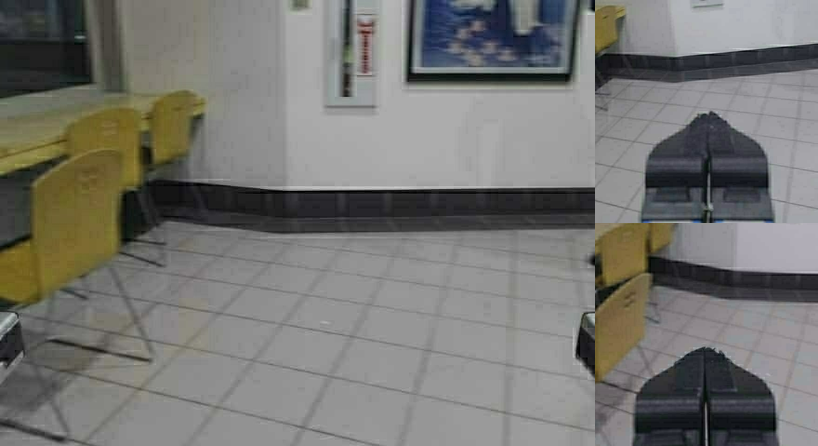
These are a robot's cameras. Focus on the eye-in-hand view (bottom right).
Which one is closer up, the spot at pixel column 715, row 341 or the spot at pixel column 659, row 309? spot at pixel column 715, row 341
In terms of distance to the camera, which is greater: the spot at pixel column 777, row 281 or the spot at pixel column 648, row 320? spot at pixel column 777, row 281
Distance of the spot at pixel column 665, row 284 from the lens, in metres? 3.22
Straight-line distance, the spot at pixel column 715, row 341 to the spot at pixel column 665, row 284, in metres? 1.03
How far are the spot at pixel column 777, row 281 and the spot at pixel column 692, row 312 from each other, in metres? 0.86
